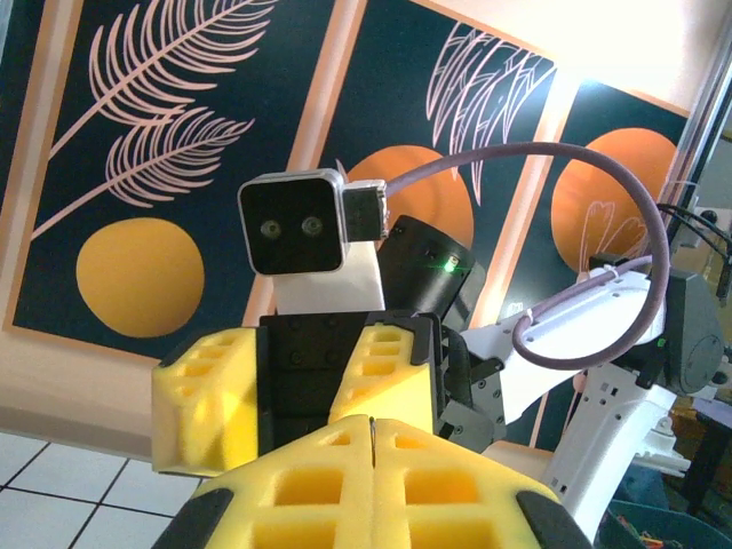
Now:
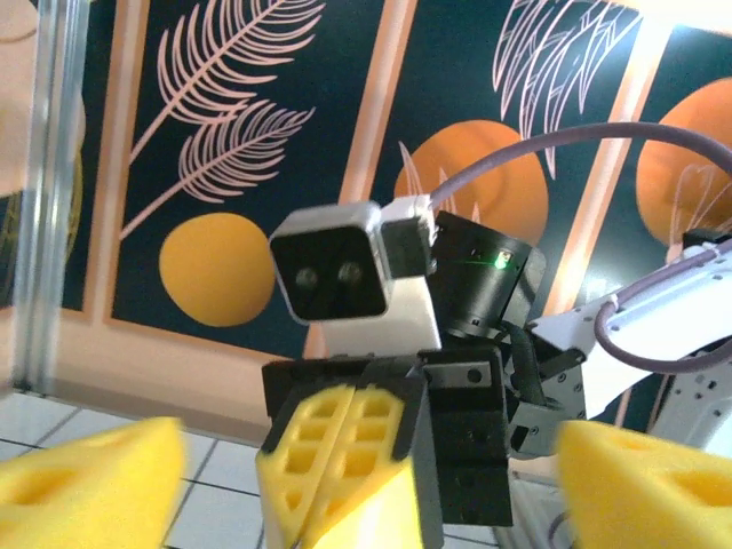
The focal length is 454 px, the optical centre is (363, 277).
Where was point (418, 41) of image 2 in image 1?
[358, 66]
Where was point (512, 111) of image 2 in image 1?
[443, 140]
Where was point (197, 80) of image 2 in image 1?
[132, 80]
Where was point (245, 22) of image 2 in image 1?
[187, 28]
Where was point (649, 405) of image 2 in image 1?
[561, 421]
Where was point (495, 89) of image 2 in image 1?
[428, 118]
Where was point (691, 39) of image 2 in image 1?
[597, 92]
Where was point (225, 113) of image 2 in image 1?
[161, 116]
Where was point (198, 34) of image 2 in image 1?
[136, 35]
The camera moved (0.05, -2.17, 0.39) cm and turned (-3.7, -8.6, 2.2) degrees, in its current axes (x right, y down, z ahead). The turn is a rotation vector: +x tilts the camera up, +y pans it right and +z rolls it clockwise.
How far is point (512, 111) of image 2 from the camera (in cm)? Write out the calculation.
Match in image 1: (443, 140)
Lens distortion: small
Corrected for the turn = (443, 140) rotated by (3.7, 8.6, -2.2) degrees = (512, 97)
Parallax in y = 97 − 111 = -14 px
Pixels from centre = 97 − 277 = -180 px
Depth = (focal length × move down − pixels from centre × move ahead) ÷ parallax = (454 × (-2.17) − (-180) × 0.39) ÷ (-14) = (-985.18 − (-70.2)) ÷ (-14) = -914.98 ÷ (-14) = 65.4 cm
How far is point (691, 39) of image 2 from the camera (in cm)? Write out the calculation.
Match in image 1: (597, 92)
Lens distortion: small
Corrected for the turn = (597, 92) rotated by (3.7, 8.6, -2.2) degrees = (692, 25)
Parallax in y = 25 − 39 = -14 px
Pixels from centre = 25 − 277 = -252 px
Depth = (focal length × move down − pixels from centre × move ahead) ÷ parallax = (454 × (-2.17) − (-252) × 0.39) ÷ (-14) = (-985.18 − (-98.28)) ÷ (-14) = -886.9 ÷ (-14) = 63.4 cm
